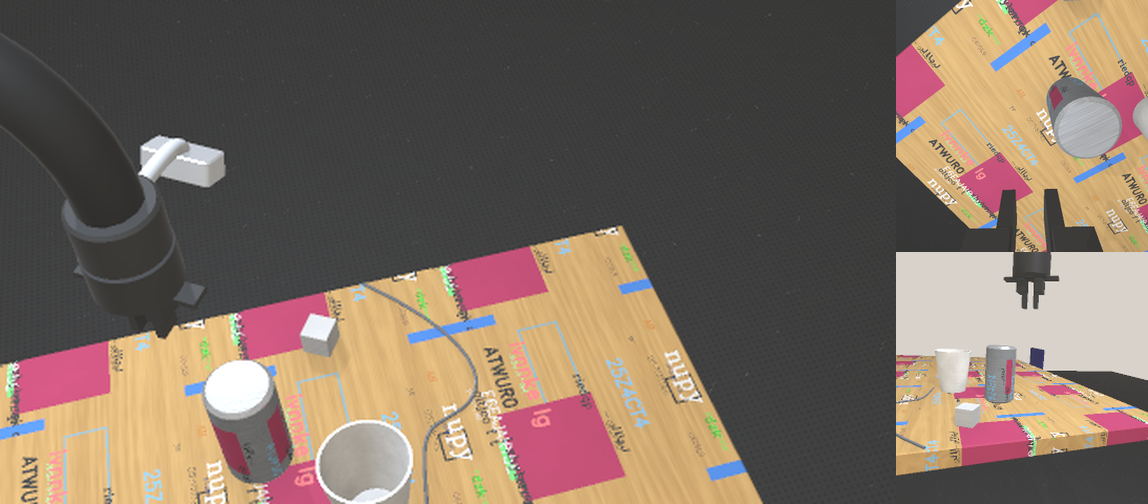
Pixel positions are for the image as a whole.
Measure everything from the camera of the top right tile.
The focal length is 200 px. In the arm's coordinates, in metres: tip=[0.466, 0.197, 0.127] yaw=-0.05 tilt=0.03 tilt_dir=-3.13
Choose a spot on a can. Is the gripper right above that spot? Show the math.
Can: at (1082, 119)
Spot straight below the gripper: (1031, 104)
Error right in the picture ~ 0.048 m
Error up in the picture ~ 0.022 m (measured in the arm's xy plane; from this camera angle, the point appears below the landing spot)
Picture right, in the arm's axes = (cos(yaw), sin(yaw)) = (cos(-0.05), sin(-0.05)) = (0.999, -0.050)
Picture up, in the arm's axes = (-sin(yaw), cos(yaw)) = (0.050, 0.999)
Move = error right * picture right + error up * picture up = 0.048 * (0.999, -0.050) + 0.022 * (0.050, 0.999) = (0.049, 0.020) m
Target = tip + move = (0.466, 0.197) + (0.049, 0.020) = (0.515, 0.217) m
Distance to move = sqrt(0.049**2 + 0.020**2) = 0.053 m
Lined up (within 0.02 m)? 0.053 >= 0.02, so no
